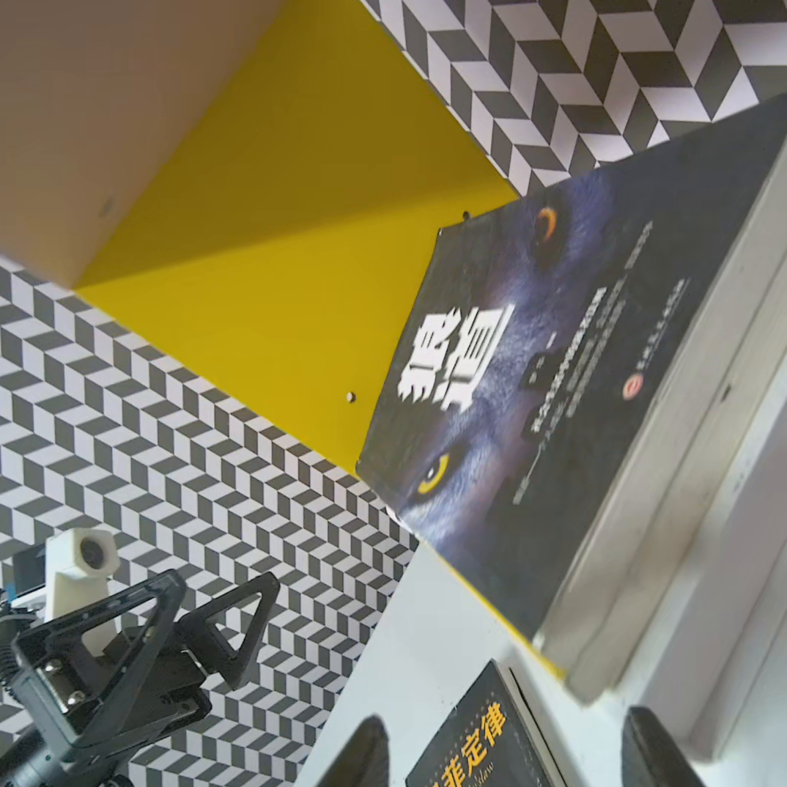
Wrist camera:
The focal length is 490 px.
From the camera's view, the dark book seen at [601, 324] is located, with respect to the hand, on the right.
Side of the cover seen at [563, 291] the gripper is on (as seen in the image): left
